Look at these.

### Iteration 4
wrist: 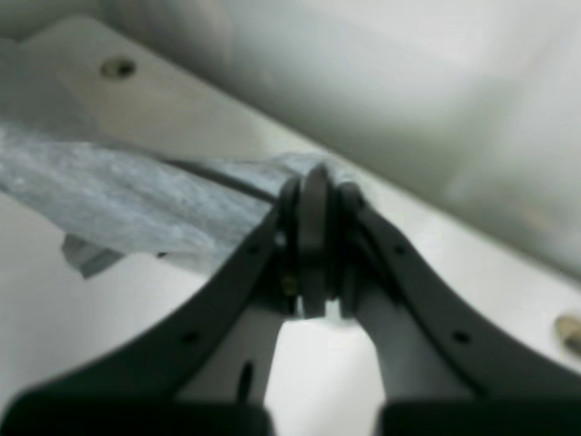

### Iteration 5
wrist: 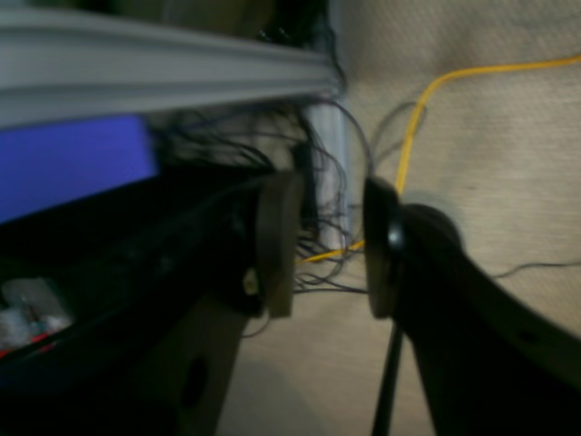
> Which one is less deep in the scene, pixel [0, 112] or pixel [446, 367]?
pixel [446, 367]
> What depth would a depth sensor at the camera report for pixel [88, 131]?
approx. 20.7 centimetres
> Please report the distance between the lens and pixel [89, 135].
approx. 20.7 centimetres
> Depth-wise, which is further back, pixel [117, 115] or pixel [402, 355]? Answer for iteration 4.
pixel [117, 115]
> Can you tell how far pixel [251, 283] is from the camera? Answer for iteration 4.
approx. 7.5 centimetres
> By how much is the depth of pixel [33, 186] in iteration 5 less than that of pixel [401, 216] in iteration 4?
29.1 centimetres
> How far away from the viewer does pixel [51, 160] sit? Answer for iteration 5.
approx. 19.2 centimetres
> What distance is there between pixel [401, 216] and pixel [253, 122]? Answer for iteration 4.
approx. 29.2 centimetres
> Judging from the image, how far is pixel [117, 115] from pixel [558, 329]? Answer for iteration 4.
approx. 72.7 centimetres
